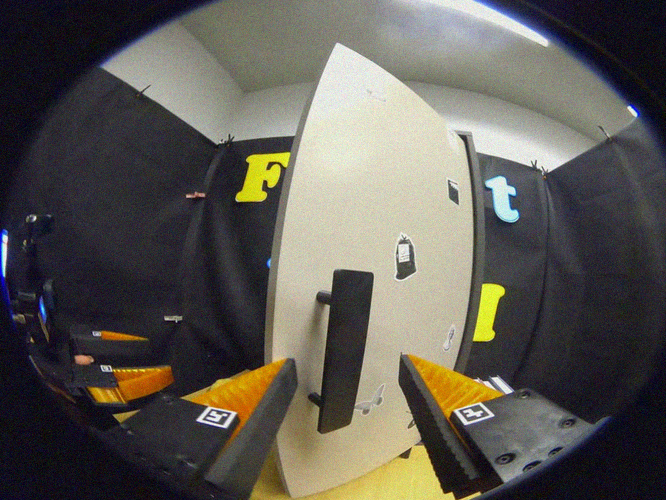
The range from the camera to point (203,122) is 1.18 m.
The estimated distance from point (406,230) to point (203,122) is 1.69 m.
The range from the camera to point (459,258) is 0.34 m.
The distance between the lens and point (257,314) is 0.90 m.
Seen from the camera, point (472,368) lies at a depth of 0.80 m.
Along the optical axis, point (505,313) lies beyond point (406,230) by 0.57 m.
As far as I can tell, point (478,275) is 0.37 m from the camera.
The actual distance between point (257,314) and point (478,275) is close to 0.84 m.
